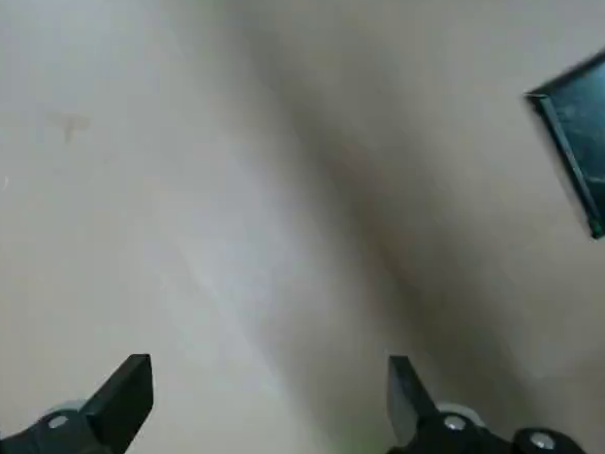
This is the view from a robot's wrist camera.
Prompt: How far does the spot at pixel (549, 449) lie from the point of view of this shot?
Response: Around 86 millimetres

Prompt: Give me the range from the camera to the spot at pixel (550, 328).
Response: Around 550 millimetres

Prompt: In this picture, how far from the camera is the spot at pixel (230, 387)?
Response: Around 583 millimetres

Prompt: What's the camera depth reading for the spot at pixel (77, 371)?
Response: Around 585 millimetres

Prompt: For this image, determine the depth of the spot at pixel (58, 220).
Response: Around 537 millimetres

Prompt: Quick one: depth of the spot at pixel (183, 338)?
Response: Around 569 millimetres

Prompt: From the camera, how far is the spot at pixel (62, 313)?
Response: Around 566 millimetres

